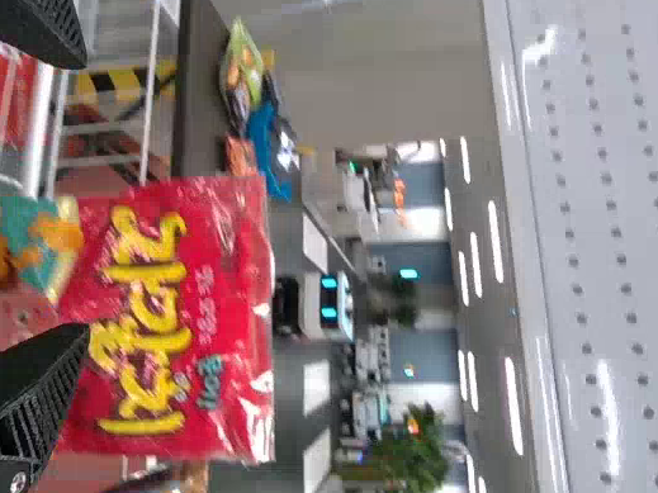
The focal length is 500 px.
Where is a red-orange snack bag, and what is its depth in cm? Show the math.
Location: (170, 284)
Edge pixels: (166, 183), (166, 458)
Size in pixels = 458 − 183 = 275 px
True size ≈ 15.6 cm
Depth = focal length × true size ÷ size in pixels = 500 × 15.6 ÷ 275 = 28.4 cm
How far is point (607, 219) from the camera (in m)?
0.284
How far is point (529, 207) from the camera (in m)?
0.294
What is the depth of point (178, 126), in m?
1.134
